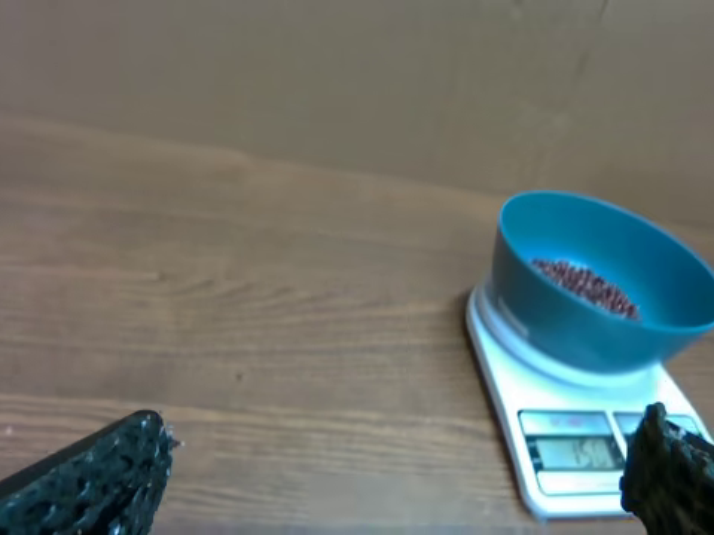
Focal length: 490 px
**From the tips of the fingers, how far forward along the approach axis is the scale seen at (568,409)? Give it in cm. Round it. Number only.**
18

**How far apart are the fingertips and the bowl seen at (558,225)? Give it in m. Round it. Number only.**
0.36

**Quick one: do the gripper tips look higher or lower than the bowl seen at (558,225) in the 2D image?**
lower

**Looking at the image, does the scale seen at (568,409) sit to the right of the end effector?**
yep

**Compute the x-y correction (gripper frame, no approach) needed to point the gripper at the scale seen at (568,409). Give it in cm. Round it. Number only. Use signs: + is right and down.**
(11, 16)

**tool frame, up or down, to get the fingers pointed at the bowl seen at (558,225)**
down

